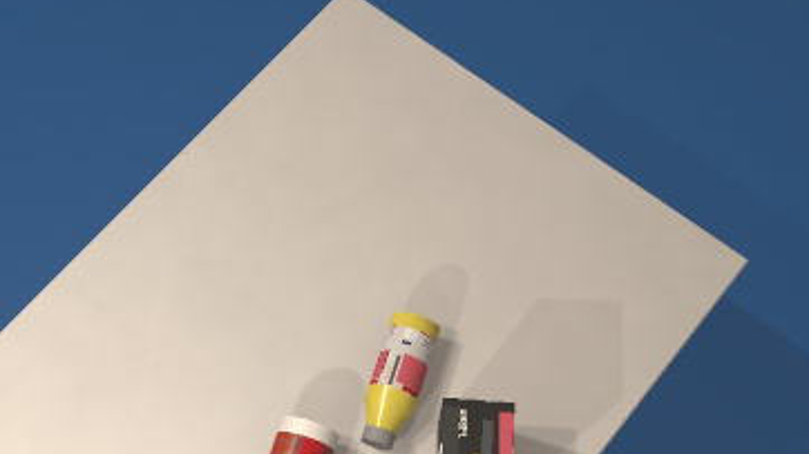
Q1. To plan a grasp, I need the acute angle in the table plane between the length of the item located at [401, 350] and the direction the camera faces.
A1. 15 degrees.

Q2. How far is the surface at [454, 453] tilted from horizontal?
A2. 0 degrees.

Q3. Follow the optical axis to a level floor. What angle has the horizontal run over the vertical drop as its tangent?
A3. 26 degrees.

